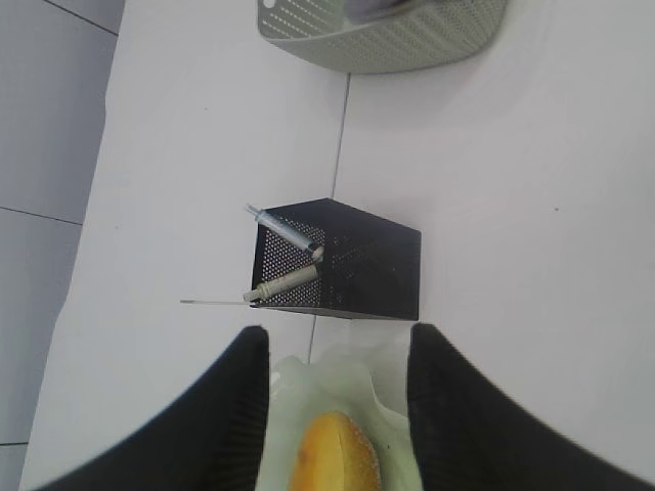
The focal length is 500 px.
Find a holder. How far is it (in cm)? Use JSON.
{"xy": [353, 270], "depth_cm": 33.1}
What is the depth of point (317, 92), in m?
0.51
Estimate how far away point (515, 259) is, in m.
0.34
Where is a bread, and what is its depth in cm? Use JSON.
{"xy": [333, 461], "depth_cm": 34.0}
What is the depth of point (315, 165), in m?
0.49
